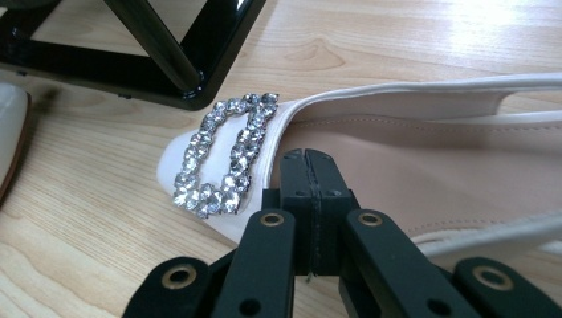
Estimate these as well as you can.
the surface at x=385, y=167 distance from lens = 12.2cm
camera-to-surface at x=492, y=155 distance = 10.8cm
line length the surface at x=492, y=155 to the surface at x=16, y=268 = 25.2cm
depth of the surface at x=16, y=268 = 16.9cm
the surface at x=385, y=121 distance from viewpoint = 12.8cm
